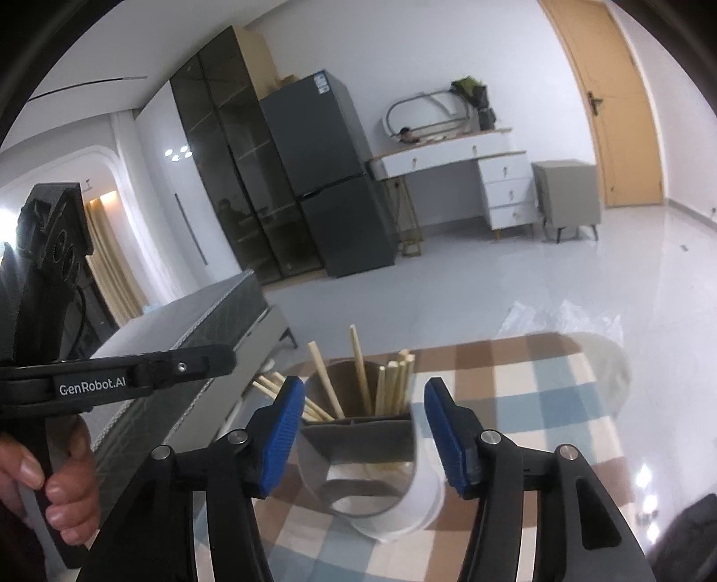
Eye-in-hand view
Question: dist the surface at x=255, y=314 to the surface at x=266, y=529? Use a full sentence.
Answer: The straight-line distance between the surface at x=255, y=314 and the surface at x=266, y=529 is 97.2 cm.

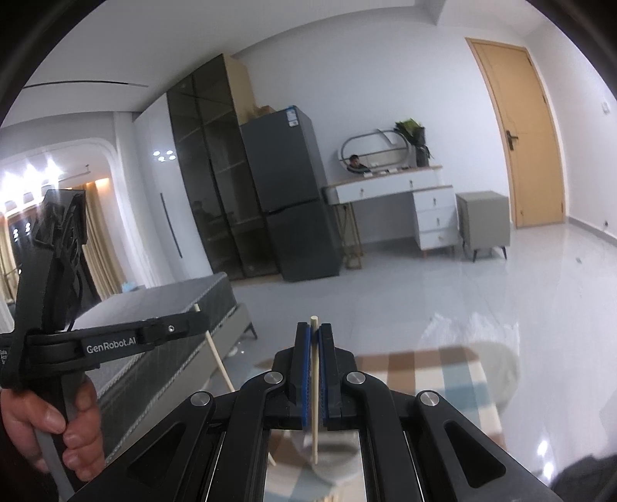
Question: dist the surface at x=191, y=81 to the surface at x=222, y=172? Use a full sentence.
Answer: The straight-line distance between the surface at x=191, y=81 and the surface at x=222, y=172 is 111.7 cm.

